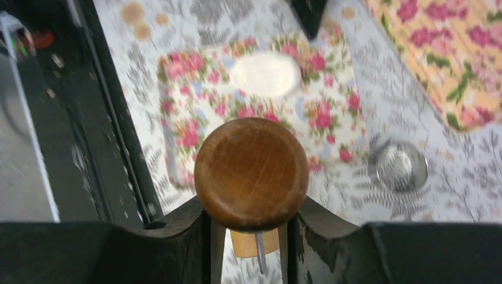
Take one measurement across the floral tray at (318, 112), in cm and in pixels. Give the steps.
True size ≈ 30.1 cm
Edges: (162, 120), (355, 91)
Size in the image = √((355 - 162)² + (120 - 91)²) = 195 px
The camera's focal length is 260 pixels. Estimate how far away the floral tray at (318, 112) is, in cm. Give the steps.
Distance = focal length · true size / size in the image = 260 · 30.1 / 195 = 40.1 cm
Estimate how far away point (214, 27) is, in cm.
41.7
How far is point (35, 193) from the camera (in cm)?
39.3
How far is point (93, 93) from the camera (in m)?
0.410
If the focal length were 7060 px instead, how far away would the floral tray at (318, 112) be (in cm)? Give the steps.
Distance = focal length · true size / size in the image = 7060 · 30.1 / 195 = 1089.8 cm
